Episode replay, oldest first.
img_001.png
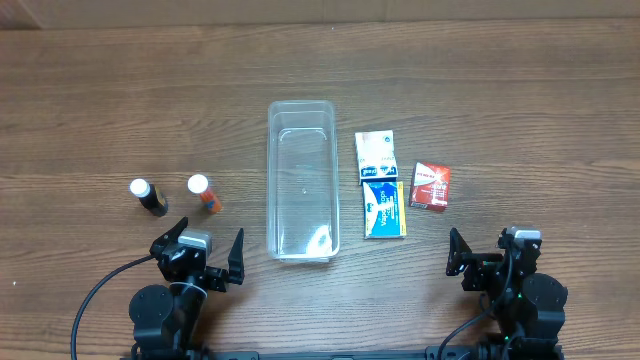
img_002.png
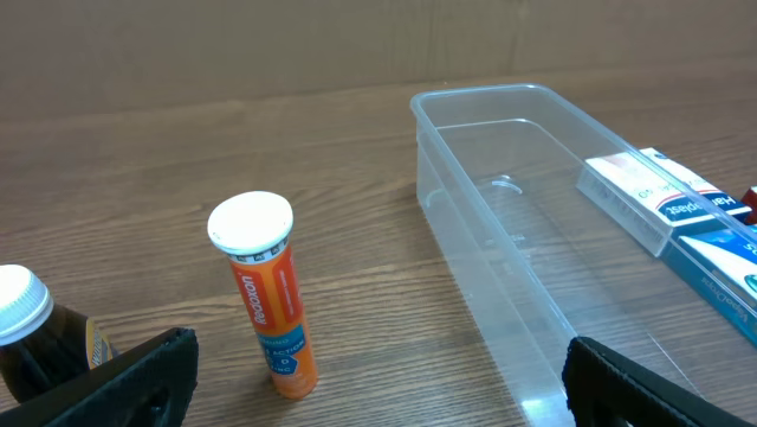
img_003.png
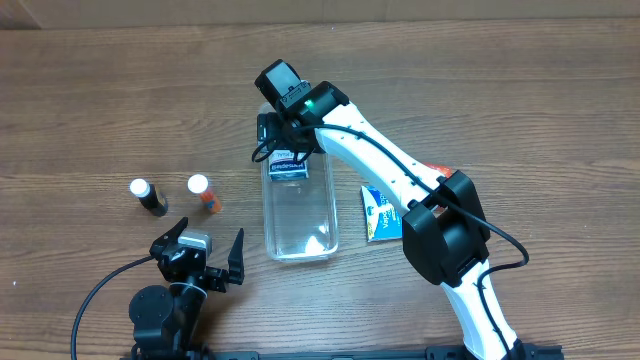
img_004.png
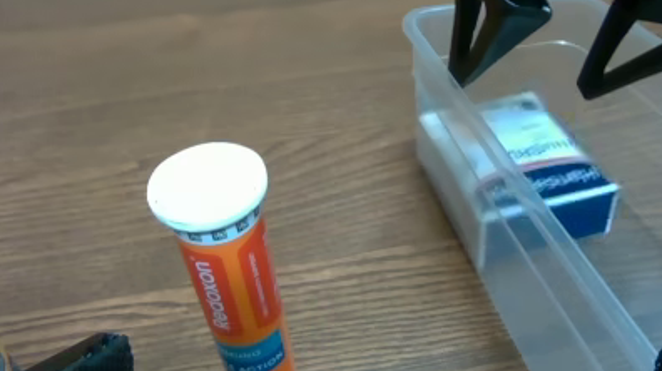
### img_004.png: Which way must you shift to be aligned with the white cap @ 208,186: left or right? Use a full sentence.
The lateral correction needed for the white cap @ 208,186 is to the left.

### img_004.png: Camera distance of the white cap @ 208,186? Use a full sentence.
The distance between the lens and the white cap @ 208,186 is 15.4 centimetres.

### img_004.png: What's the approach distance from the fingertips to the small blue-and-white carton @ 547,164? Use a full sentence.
Looking down the gripper's axis, the fingertips are behind the small blue-and-white carton @ 547,164 by 19.6 centimetres.

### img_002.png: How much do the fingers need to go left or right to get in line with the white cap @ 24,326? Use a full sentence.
In the left-right direction, the white cap @ 24,326 is displaced from the claw by 14.9 centimetres to the left.

